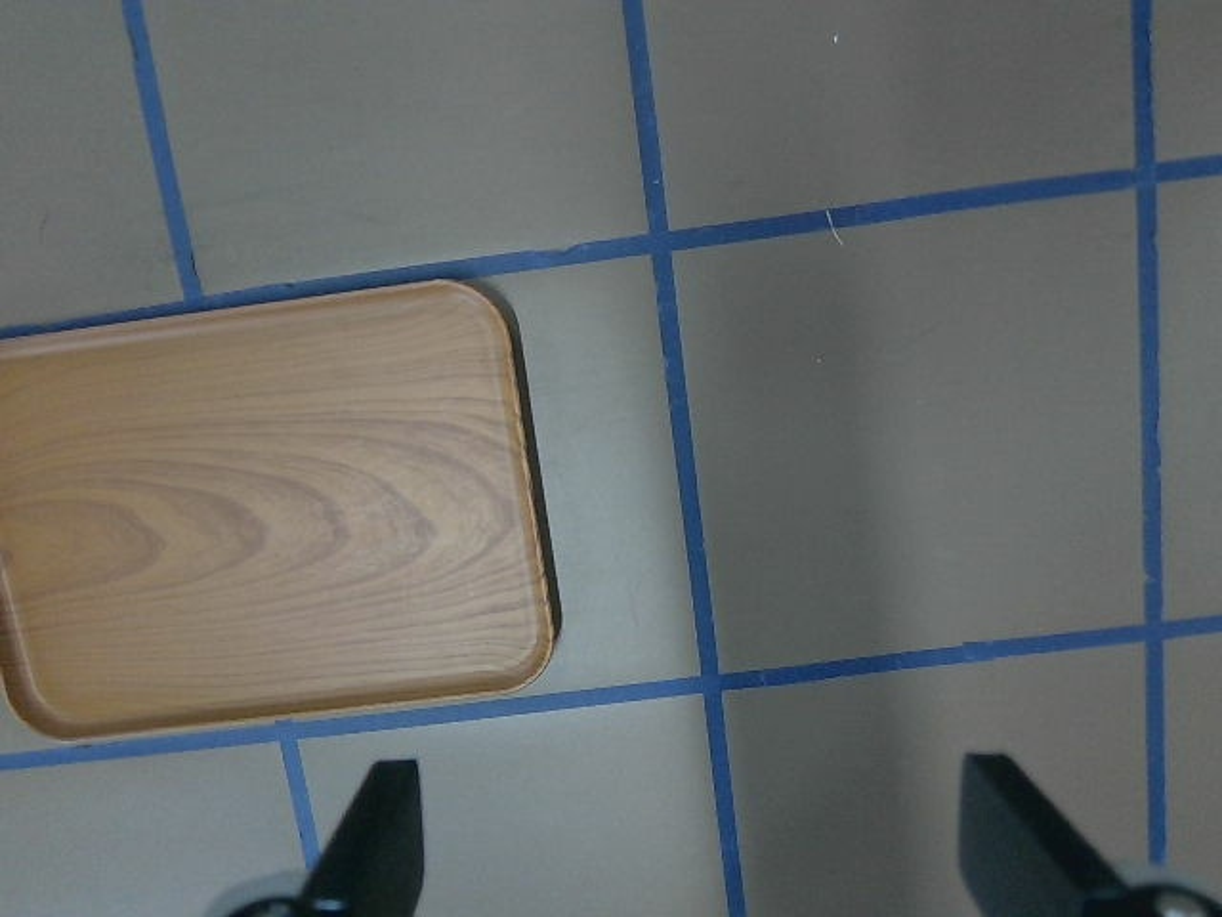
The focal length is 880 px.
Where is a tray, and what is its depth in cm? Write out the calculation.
Position in the image: (270, 507)
Endpoints: (241, 308), (286, 714)
Apparent size = √((286 - 241)² + (714 - 308)²) = 408 px
True size ≈ 22.6 cm
Distance = focal length · true size / apparent size = 880 · 22.6 / 408 = 48.7 cm
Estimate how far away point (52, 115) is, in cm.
44.1
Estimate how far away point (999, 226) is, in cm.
44.2
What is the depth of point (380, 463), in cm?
46.8
